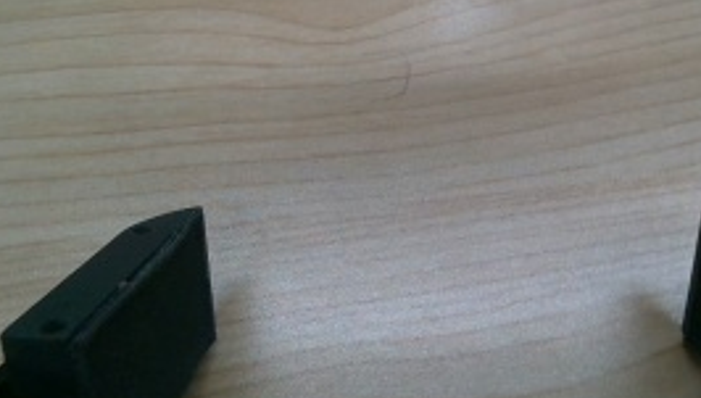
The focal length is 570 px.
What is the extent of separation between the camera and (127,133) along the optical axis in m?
0.127

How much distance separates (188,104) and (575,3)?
95 millimetres

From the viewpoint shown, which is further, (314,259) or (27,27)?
(27,27)

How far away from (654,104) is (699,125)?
1.0 centimetres

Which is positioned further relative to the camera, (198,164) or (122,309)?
(198,164)

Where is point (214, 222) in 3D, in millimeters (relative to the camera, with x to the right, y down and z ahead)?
(-26, 5, 115)

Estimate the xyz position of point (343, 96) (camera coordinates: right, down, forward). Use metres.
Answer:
(-0.001, -0.023, 0.127)

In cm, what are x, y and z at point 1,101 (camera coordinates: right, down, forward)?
(-7.8, -2.2, 13.4)

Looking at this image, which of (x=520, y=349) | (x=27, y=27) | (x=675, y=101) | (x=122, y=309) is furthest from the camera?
(x=27, y=27)

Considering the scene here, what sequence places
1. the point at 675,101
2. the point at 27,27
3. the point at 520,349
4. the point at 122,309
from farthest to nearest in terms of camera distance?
the point at 27,27 > the point at 675,101 > the point at 520,349 > the point at 122,309

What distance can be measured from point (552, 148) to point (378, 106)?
0.126 ft

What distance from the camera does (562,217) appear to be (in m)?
0.109

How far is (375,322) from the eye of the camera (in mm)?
103

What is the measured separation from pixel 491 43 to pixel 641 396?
82 millimetres

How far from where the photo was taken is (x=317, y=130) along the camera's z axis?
12.4 cm

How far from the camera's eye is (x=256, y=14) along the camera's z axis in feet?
0.463

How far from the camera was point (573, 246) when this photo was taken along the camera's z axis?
106 mm

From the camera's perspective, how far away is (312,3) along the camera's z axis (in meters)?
0.142

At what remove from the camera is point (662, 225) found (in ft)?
0.350

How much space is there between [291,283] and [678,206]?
0.077 metres

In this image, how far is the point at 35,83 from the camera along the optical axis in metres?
0.136

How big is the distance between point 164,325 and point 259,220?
0.040 m

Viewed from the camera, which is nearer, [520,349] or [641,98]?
[520,349]
